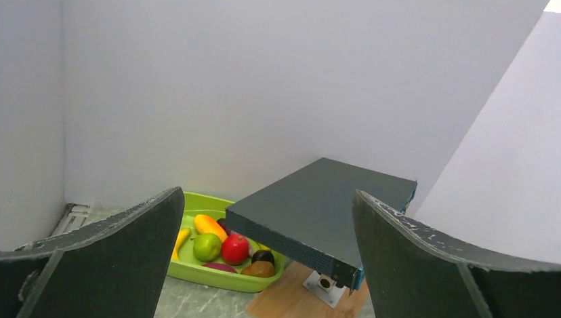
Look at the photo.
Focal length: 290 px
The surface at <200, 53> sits 725 millimeters from the camera.
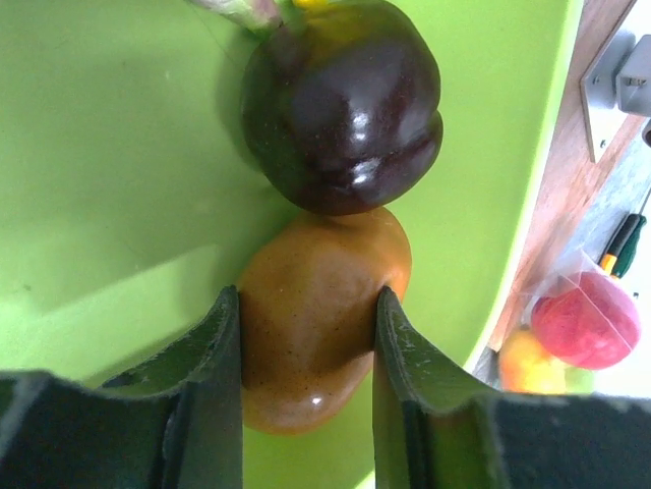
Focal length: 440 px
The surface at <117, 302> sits 150 millimeters from the camera.
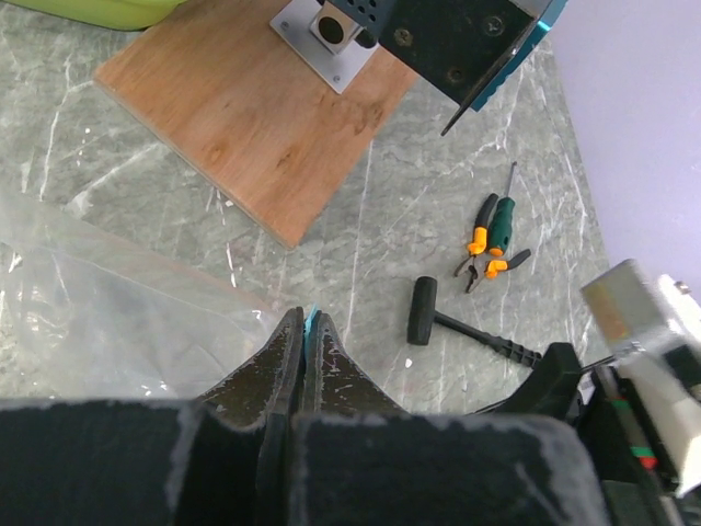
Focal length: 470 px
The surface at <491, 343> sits 559 millimeters from the camera.
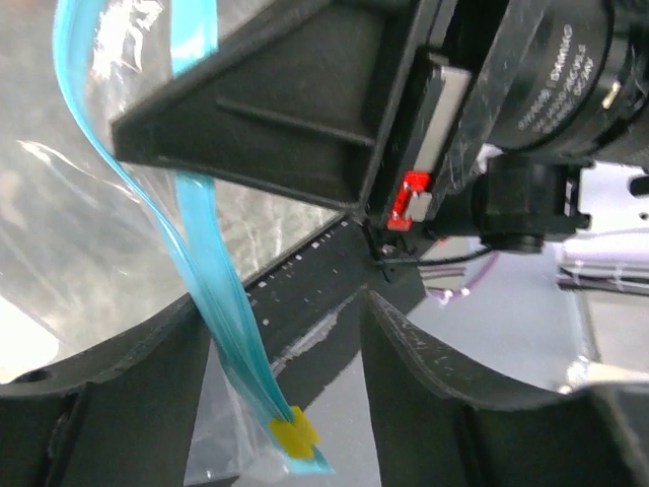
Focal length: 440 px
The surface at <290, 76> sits 125 millimeters from the camera.
